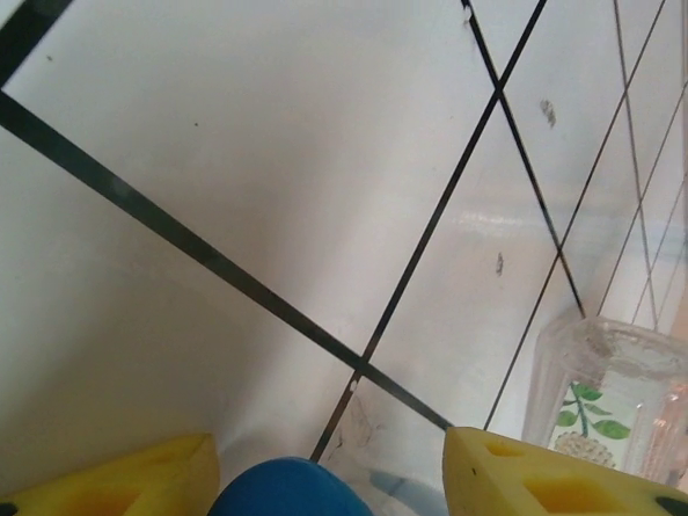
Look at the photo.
fingertips to the blue cap under 3.4 centimetres? True or false?
true
